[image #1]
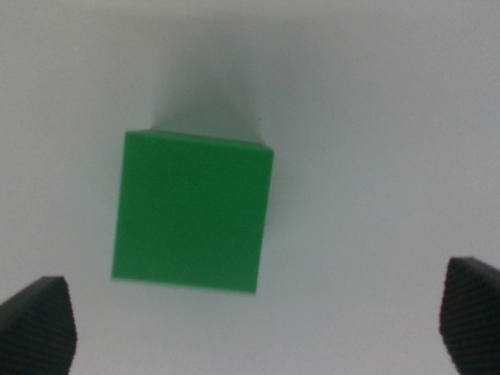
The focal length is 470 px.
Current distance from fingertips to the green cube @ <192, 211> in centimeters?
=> 4.7 centimetres
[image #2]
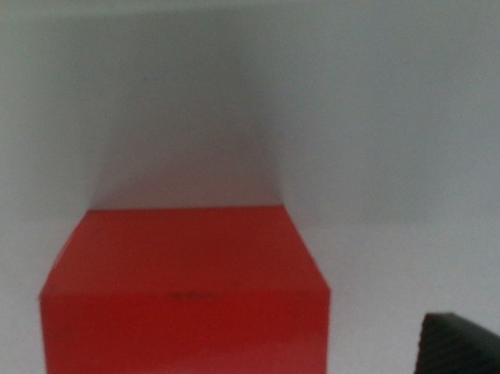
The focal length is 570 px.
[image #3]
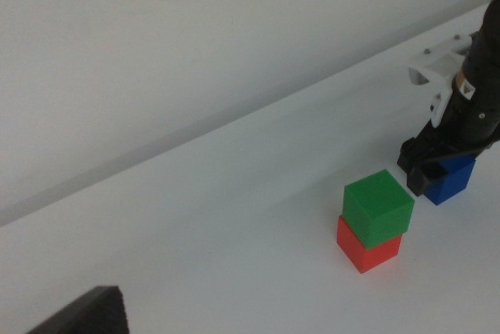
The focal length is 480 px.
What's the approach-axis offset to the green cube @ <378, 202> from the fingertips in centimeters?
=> 32.2 centimetres
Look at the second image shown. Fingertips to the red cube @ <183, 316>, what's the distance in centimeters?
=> 2.0 centimetres
